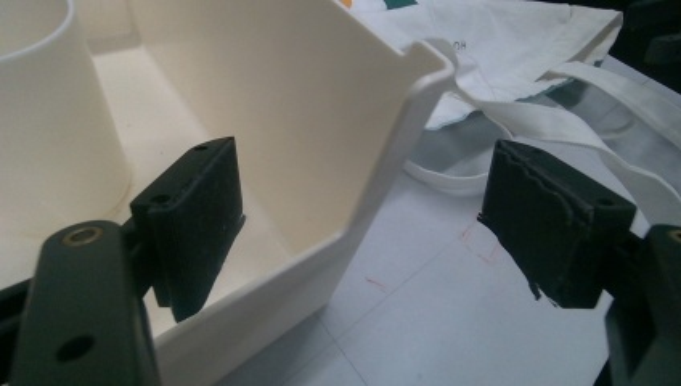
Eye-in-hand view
Question: In terms of distance from the camera, by what margin does the surface at 333,123 exceed the surface at 171,246? [inches]
Answer: Approx. 2.0in

Question: Estimate the distance between the camera and the cup at pixel 48,121. [inches]
Answer: Approx. 5.3in

Question: Taking 3.9in as the threshold, is the surface at 248,114 beyond it from the camera?
Answer: Yes

Question: How far away from the viewer does the surface at 662,272 sit? [inches]
Answer: Approx. 2.3in

Question: What distance is the surface at 497,296 from the camera at? [inches]
Answer: Approx. 8.6in

Question: camera-to-surface at 97,53 minus camera-to-surface at 230,324? [inches]
Answer: Approx. 6.3in

